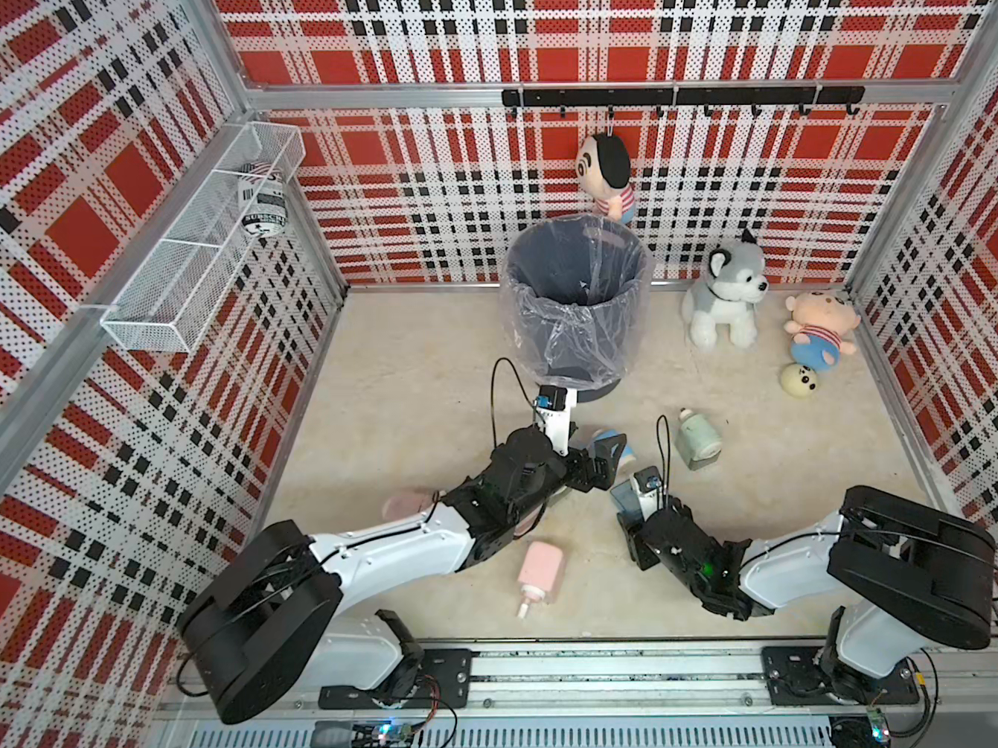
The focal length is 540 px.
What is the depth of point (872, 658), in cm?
60.2
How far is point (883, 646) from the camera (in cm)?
57.2
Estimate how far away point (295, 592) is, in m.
0.474
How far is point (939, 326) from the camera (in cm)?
100.4
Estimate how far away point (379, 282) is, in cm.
128.6
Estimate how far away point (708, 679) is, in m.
0.761
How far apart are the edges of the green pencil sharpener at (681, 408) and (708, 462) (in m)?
0.101
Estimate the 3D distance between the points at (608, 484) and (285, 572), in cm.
39.8
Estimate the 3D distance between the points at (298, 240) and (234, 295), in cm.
24.7
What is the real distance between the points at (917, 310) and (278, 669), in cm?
114.7
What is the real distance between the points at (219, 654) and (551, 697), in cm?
47.0
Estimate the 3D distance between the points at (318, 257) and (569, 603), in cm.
86.0
